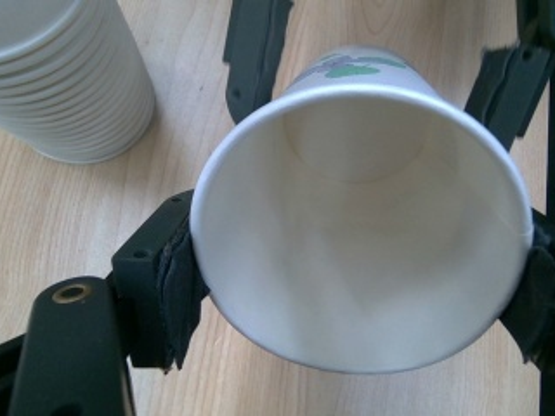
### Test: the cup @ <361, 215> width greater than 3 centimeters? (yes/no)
yes

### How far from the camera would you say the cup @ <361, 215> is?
Its depth is about 13.8 centimeters.

